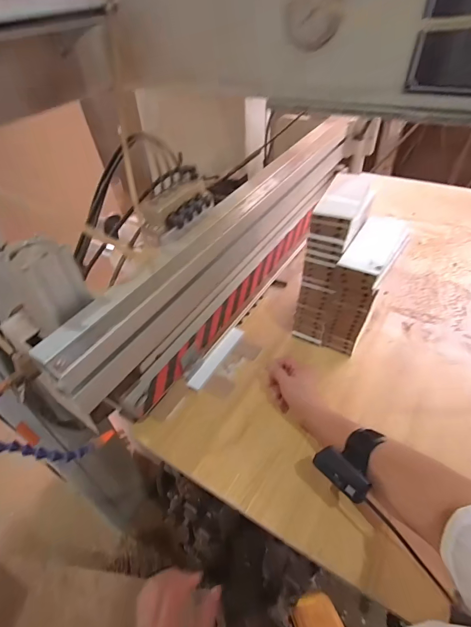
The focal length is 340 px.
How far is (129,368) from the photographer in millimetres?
489

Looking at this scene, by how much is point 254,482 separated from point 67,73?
2.505ft

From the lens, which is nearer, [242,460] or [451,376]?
[242,460]

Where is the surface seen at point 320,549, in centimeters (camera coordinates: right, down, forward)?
(11.0, 30.7, 43.3)

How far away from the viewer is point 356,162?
3.356ft

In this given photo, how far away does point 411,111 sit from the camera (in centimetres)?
46.4

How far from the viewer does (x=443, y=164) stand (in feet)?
6.142

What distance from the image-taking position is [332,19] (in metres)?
0.448

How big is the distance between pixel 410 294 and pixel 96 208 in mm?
670

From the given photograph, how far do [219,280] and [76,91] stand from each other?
0.439 m

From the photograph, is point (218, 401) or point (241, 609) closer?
point (218, 401)

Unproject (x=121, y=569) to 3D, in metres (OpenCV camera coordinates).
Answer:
(-0.418, 0.939, 1.174)

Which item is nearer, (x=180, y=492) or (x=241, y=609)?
(x=180, y=492)

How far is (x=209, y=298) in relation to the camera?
0.632 meters

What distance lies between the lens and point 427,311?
2.459 ft

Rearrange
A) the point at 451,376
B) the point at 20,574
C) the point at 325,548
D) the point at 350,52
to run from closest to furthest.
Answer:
the point at 325,548 → the point at 350,52 → the point at 451,376 → the point at 20,574

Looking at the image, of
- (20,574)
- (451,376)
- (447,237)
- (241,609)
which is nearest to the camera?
(451,376)

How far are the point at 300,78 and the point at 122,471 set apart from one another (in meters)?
1.211

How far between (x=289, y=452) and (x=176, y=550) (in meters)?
0.924

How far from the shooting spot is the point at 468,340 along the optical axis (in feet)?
2.243

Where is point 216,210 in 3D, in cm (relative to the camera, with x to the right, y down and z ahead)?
(-3.5, -17.9, 61.0)

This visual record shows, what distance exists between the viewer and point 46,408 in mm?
705

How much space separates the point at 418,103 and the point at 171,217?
34.8 cm
